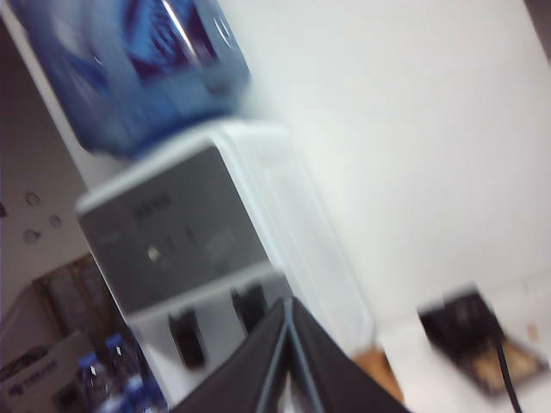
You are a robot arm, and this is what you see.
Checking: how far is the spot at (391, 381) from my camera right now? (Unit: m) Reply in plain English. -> The spot at (391, 381) has a depth from the camera of 0.476 m.
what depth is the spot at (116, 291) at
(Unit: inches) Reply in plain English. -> The z-distance from the camera to the spot at (116, 291) is 20.1 in.
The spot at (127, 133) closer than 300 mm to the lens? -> No.
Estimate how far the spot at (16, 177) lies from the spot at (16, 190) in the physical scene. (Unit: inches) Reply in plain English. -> The segment joining the spot at (16, 190) and the spot at (16, 177) has a length of 3.2 in.
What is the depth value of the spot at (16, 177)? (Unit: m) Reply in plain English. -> The spot at (16, 177) appears at a camera distance of 2.266 m.
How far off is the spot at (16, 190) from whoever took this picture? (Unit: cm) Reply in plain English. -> Looking through the camera, the spot at (16, 190) is about 224.2 cm away.
